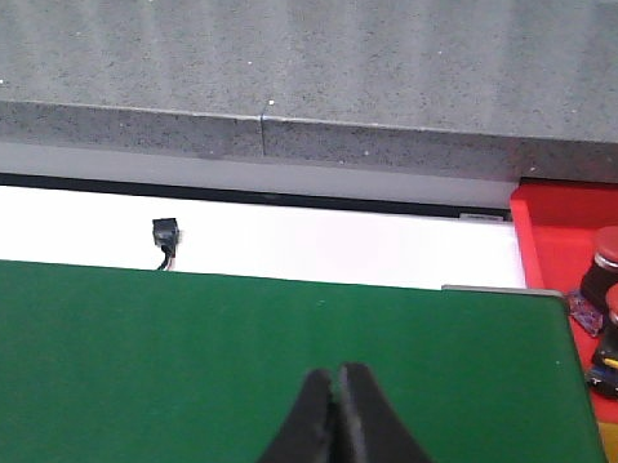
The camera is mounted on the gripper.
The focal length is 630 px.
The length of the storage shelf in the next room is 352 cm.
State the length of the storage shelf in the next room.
The storage shelf in the next room is 352 cm long.
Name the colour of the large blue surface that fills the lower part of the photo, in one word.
Green
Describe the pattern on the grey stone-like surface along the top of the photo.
It has a fine, speckled pattern.
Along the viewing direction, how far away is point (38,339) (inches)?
14.8
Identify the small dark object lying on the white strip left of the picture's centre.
It is a small black connector with a short bit of cable attached.
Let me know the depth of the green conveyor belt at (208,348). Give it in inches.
14.5
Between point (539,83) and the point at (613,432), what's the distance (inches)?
13.0
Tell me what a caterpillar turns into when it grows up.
A caterpillar turns into a butterfly or a moth.
